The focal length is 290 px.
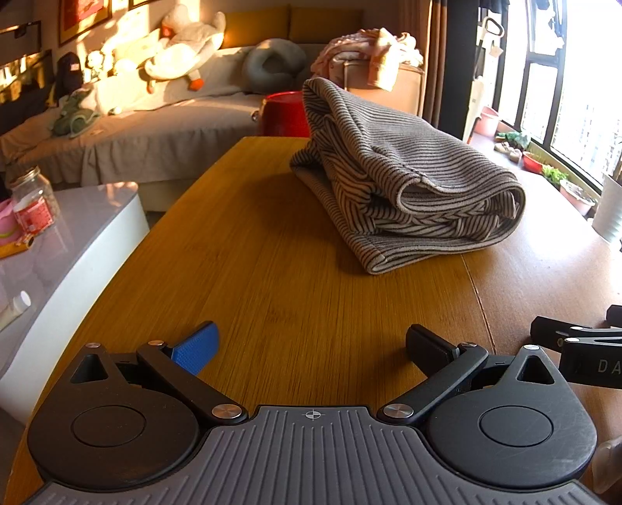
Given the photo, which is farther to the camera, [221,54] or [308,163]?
[221,54]

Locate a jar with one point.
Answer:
(31, 202)

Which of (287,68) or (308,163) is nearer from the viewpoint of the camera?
(308,163)

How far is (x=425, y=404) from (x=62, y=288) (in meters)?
0.533

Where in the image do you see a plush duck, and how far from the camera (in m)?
(187,39), 1.205 m

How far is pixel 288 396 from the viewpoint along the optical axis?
0.428 feet

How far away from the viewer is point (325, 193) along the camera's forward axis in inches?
10.20

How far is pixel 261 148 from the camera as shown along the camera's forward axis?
0.396m

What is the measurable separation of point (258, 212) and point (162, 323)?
136 millimetres

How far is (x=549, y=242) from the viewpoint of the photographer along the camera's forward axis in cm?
23.7

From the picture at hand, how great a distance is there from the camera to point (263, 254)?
21.3cm

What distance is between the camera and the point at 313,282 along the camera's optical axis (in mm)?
192

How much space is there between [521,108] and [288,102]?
11.552 ft

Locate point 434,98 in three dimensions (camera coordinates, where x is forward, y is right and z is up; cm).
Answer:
(91.5, 46.6, 60.5)

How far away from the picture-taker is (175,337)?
15.3cm

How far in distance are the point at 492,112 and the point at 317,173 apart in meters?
3.873

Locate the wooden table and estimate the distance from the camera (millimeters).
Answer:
(272, 272), 199 millimeters

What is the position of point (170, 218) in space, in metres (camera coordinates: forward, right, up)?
(0.254, -0.135, 0.038)

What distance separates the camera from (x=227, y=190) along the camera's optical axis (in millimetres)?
293

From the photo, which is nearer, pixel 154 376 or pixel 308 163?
pixel 154 376
